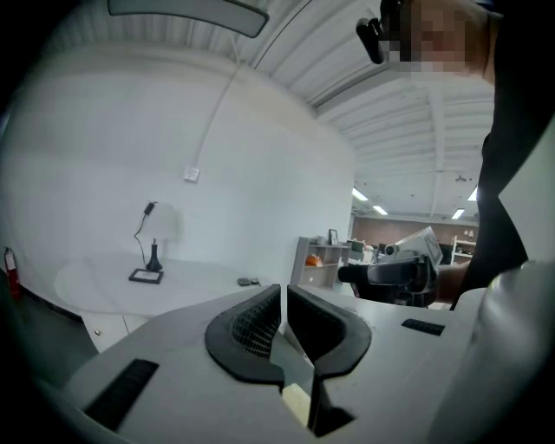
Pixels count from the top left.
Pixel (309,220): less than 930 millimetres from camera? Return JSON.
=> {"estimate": false}
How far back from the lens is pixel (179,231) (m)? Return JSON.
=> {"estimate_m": 0.743}
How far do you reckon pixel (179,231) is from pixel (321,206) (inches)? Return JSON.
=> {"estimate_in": 53.1}
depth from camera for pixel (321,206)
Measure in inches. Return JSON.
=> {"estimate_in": 56.8}
